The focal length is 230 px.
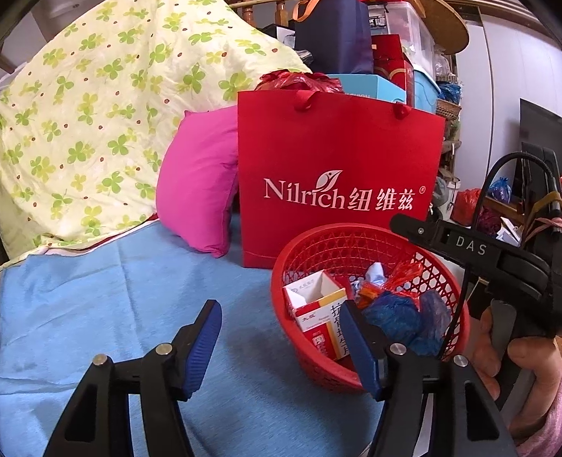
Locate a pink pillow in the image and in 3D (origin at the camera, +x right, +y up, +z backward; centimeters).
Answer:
(201, 182), at (-17.0, 10.2, -46.9)

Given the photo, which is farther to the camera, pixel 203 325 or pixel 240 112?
pixel 240 112

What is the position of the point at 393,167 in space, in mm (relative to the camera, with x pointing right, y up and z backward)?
(167, 93, -305)

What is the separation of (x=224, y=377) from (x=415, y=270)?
0.292 meters

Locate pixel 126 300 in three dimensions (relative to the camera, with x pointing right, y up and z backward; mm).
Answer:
(-307, -137, -362)

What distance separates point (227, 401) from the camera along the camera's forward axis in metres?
0.217

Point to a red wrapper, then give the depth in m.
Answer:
[402, 272], 0.288 m

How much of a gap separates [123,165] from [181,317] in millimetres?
767

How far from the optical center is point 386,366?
6.6 centimetres

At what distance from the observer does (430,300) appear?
19.2 centimetres

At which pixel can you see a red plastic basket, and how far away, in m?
(275, 272), 0.232 m

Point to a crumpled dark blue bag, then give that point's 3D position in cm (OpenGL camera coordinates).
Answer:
(398, 317), at (11.1, -8.2, -18.3)

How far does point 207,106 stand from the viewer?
0.633 m

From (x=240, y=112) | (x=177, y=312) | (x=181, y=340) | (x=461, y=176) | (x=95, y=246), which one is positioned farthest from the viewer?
(x=461, y=176)

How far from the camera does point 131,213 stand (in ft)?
2.417

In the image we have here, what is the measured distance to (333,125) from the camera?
0.903ft

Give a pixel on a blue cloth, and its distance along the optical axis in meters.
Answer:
(129, 287), 0.398 meters

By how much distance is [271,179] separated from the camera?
13.60 inches

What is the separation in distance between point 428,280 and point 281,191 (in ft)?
0.844

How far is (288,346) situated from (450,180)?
177.5 centimetres

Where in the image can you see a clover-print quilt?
(93, 118)

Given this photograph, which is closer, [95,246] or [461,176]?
[95,246]

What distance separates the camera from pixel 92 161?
2.235 feet
